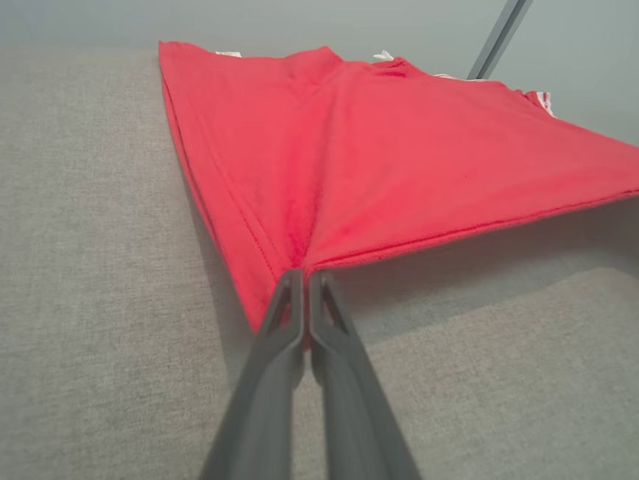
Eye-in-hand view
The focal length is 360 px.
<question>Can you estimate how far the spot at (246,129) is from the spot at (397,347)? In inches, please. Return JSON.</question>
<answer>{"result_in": 6.3}</answer>
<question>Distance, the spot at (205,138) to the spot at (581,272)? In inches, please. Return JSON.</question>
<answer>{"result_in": 9.8}</answer>
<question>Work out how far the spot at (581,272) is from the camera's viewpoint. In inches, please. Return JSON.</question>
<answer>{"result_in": 9.0}</answer>
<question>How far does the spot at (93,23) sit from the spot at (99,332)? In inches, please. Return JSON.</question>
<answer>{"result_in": 21.9}</answer>
